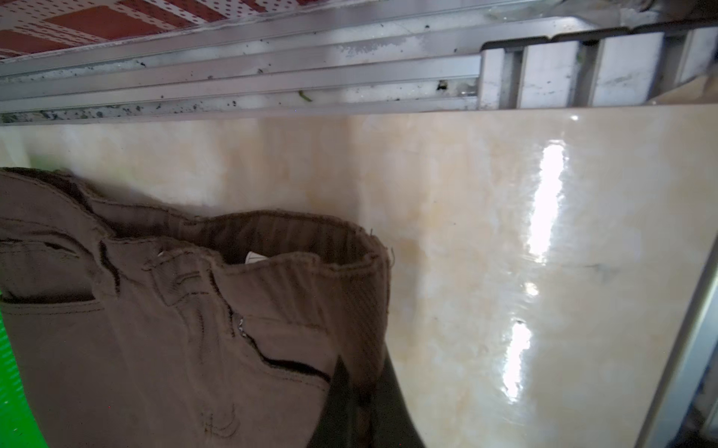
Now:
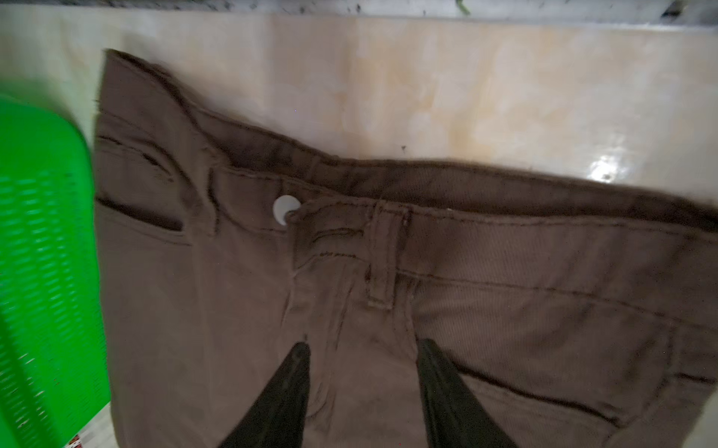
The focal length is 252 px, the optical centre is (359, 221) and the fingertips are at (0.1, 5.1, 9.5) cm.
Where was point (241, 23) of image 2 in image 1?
[142, 129]
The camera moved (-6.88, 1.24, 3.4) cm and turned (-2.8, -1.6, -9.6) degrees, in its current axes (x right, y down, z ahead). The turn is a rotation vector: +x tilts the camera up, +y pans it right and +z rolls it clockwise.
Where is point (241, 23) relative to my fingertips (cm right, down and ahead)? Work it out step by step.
Match in image 1: (142, 129)
Lens distortion: small
With the camera's turn undone = (142, 129) rotated by (2.8, 1.6, 9.6) degrees = (168, 82)
Parallax in x = 168 - 241 = -73 px
Pixels from centre = 168 - 359 = -191 px
Depth = (focal length * move right - pixels from centre * move ahead) / parallax = (252 * (-6.88) - (-191) * 3.4) / (-73) = (-1733.76 - (-649.4)) / (-73) = -1084.36 / (-73) = 14.9 cm
Right of the camera ~ -7.0 cm
Down from the camera ~ -11.0 cm
From the fingertips = (right, down, depth) - fingertips = (-7.0, -11.0, 14.9) - (0.1, 5.1, 9.5) = (-7.1, -16.1, 5.4) cm
Between the fingers? no
